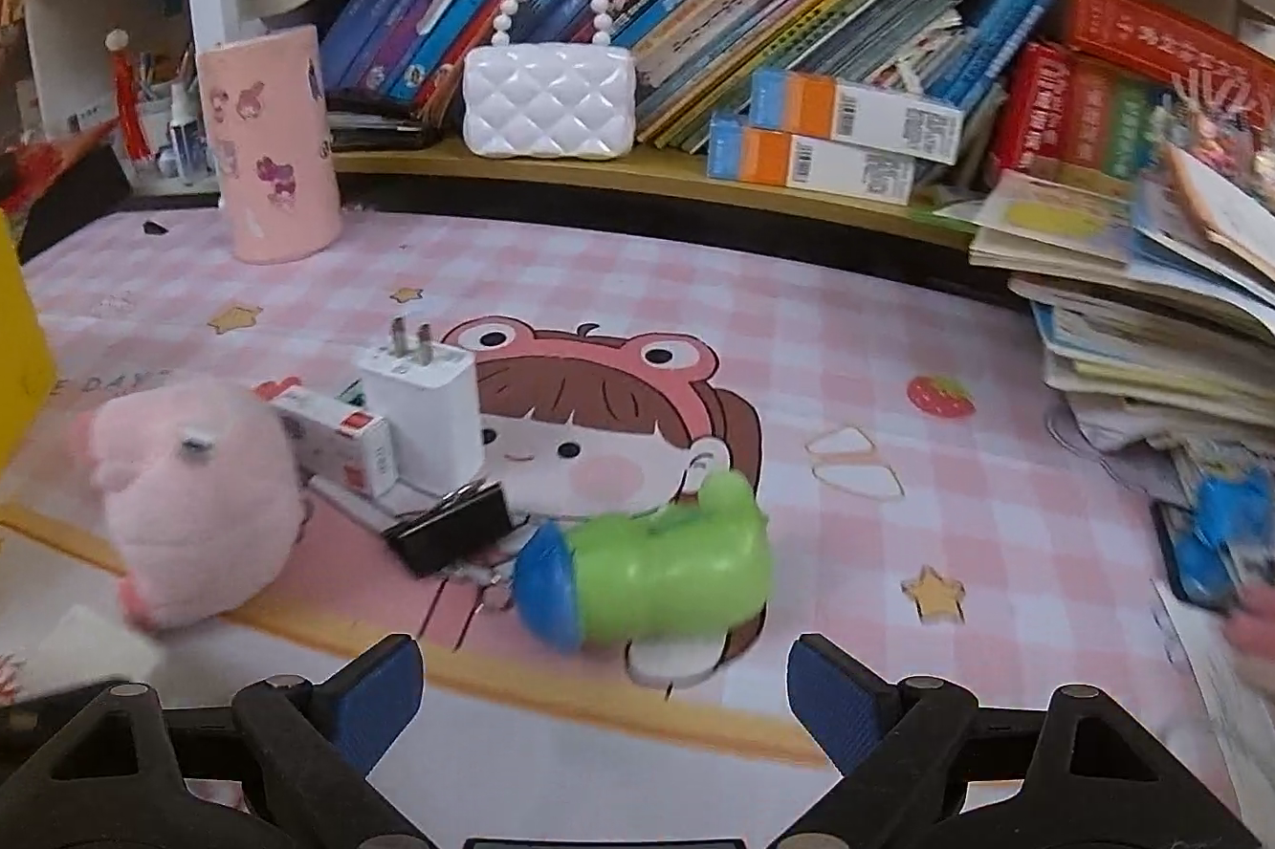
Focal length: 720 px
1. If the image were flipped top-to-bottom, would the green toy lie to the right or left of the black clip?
right
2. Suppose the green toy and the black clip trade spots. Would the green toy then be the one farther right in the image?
no
